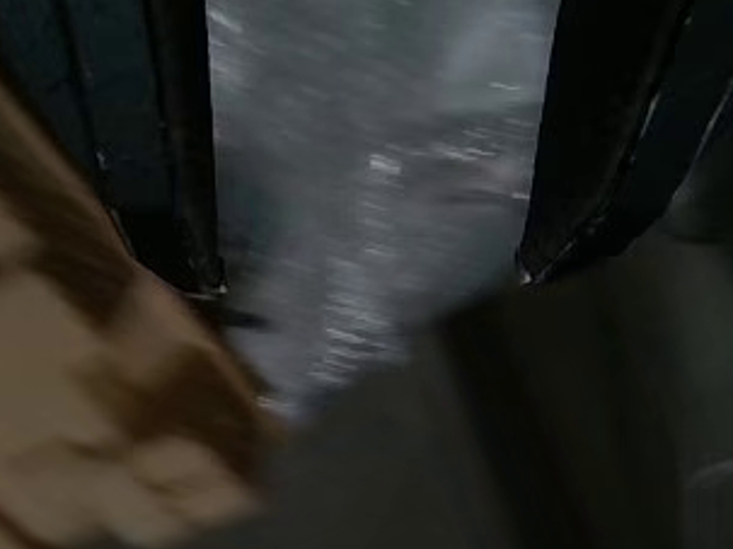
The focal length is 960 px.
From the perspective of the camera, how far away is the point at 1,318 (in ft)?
1.25

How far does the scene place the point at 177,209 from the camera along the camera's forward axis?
89 mm

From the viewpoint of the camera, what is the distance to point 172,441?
0.41 meters

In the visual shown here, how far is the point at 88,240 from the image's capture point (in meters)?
0.38

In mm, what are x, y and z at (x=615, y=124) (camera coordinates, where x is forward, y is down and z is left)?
(86, -13, -21)

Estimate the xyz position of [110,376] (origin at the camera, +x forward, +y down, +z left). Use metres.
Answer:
(0.403, 0.044, 0.110)

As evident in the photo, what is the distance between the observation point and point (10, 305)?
0.38 meters

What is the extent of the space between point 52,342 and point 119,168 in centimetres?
32.6

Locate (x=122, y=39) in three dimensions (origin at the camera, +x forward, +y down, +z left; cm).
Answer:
(7.4, -1.8, 1.9)

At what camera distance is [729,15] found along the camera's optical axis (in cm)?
7.6

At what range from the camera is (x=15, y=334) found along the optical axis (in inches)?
15.24

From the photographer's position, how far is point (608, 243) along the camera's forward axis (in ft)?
0.33

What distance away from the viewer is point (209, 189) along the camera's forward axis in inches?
3.53
